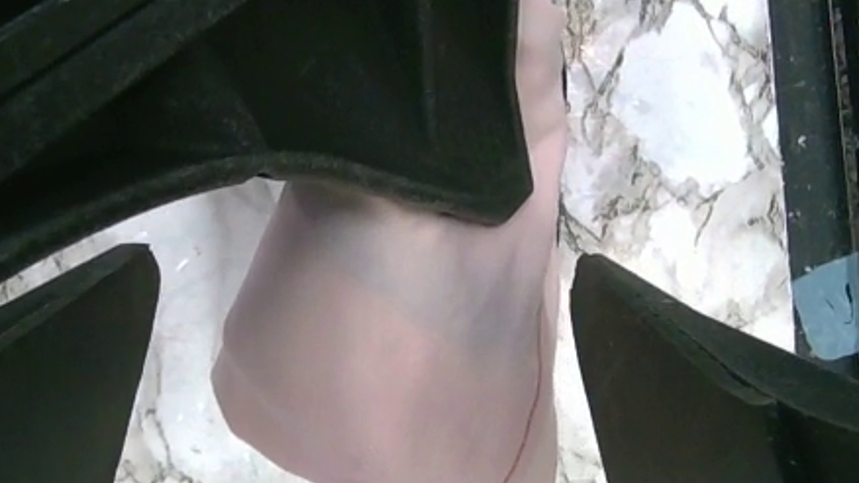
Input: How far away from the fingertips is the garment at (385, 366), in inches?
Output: 0.8 inches.
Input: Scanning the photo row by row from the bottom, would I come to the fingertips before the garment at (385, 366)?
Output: No.
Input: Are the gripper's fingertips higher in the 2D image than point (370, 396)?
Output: Yes.
